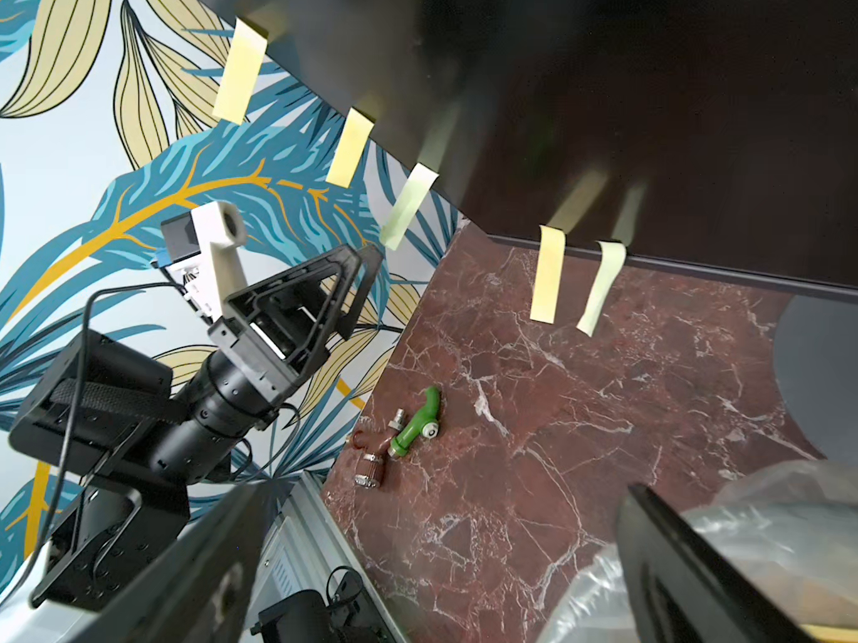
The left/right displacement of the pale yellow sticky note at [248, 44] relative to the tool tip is 12 cm to the left.
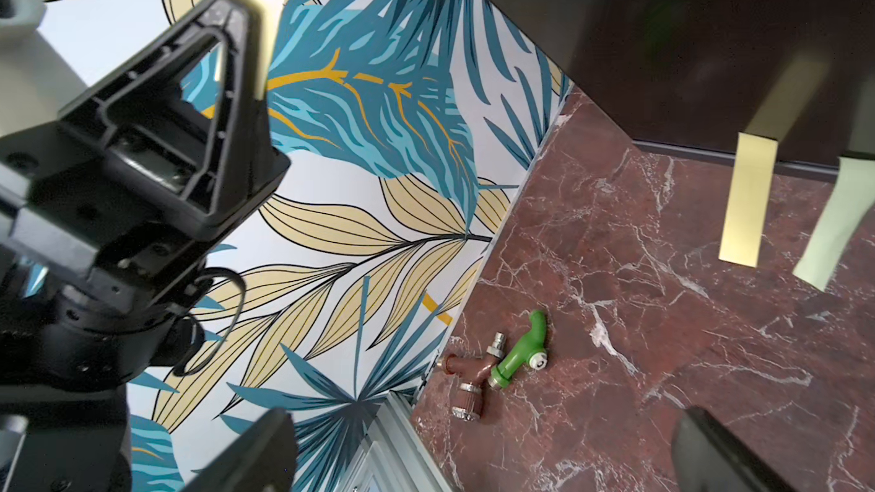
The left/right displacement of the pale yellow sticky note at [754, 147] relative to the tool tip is 16 cm to the right.
